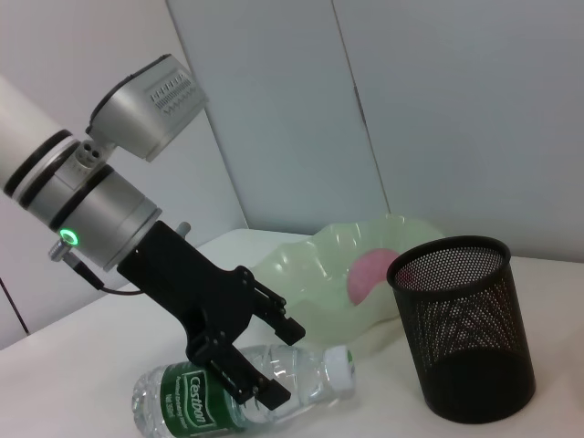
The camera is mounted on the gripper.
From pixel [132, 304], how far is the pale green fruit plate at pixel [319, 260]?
312 millimetres
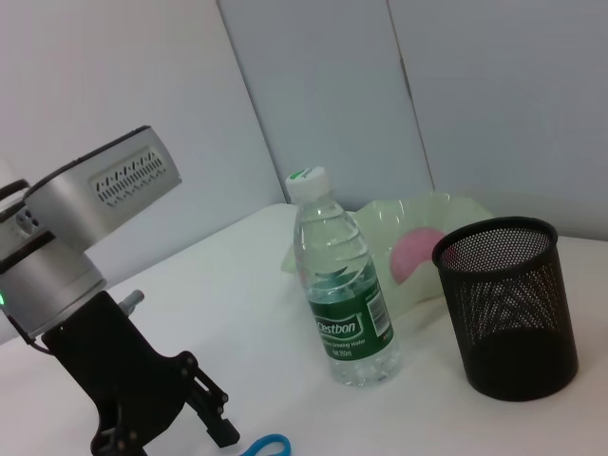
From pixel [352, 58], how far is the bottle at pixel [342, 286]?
400 millimetres
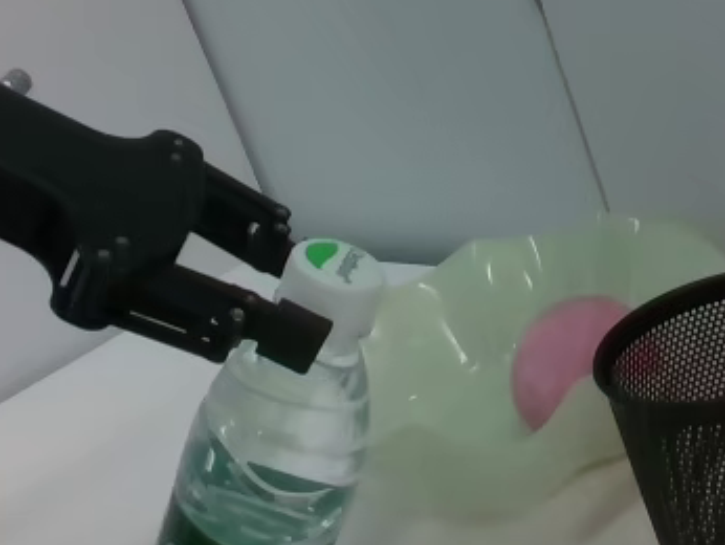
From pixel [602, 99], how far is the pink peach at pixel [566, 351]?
185 millimetres
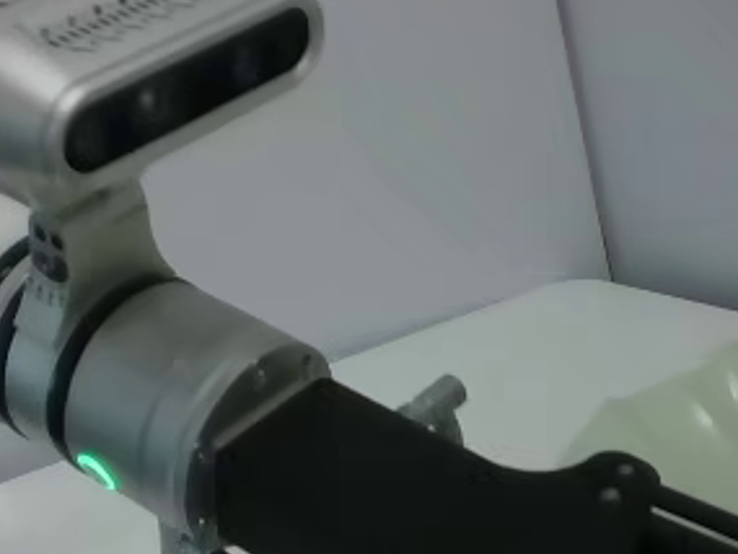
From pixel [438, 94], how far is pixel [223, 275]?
166 millimetres
